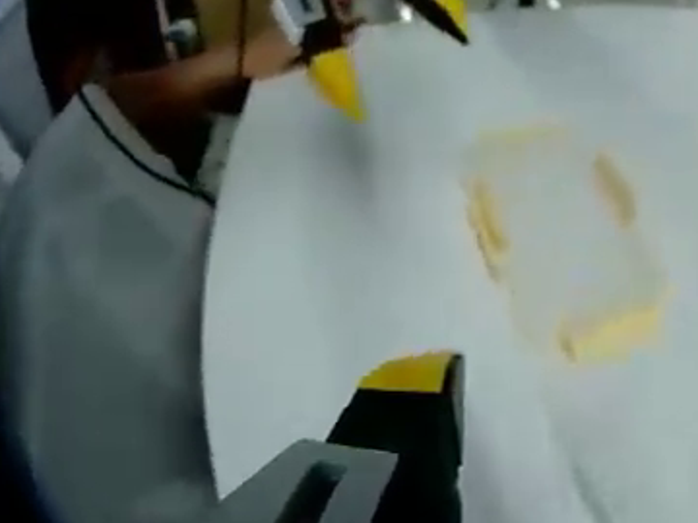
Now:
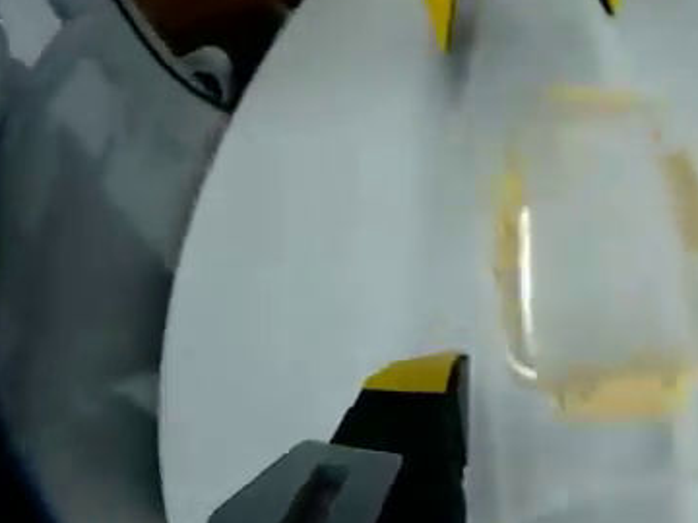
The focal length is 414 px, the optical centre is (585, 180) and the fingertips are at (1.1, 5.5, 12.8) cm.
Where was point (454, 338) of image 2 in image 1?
[449, 341]
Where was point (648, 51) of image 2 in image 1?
[548, 89]
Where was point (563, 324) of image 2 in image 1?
[538, 317]
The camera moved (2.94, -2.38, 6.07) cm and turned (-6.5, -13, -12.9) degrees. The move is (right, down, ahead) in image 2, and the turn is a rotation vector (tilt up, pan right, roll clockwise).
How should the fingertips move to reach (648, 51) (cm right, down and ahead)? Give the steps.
Match in image 1: (548, 89)
Lens distortion: too large to triangulate
Estimated depth: about 32.6 cm
Right of the camera: about 5.2 cm
Down from the camera: about -10.6 cm
From the fingertips = (right, down, depth) - fingertips = (5.2, -10.6, 32.6) - (1.1, 5.5, 12.8) = (4.1, -16.1, 19.8) cm
Between the fingers? no
